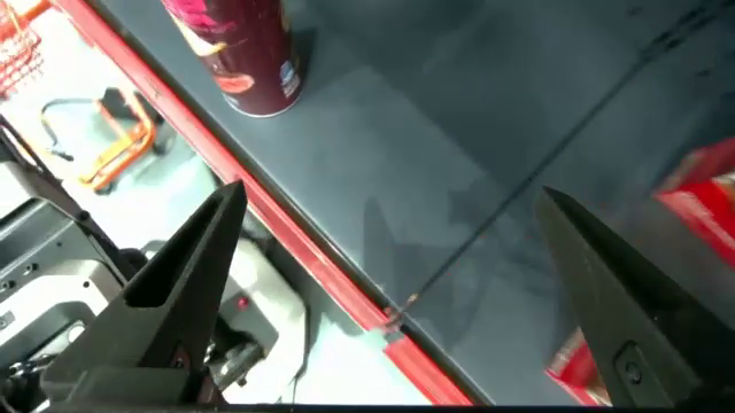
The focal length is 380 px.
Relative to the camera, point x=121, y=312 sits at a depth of 3 inches.
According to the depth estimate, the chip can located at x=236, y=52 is 9 inches from the camera.
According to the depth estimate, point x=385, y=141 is 11 inches from the camera.
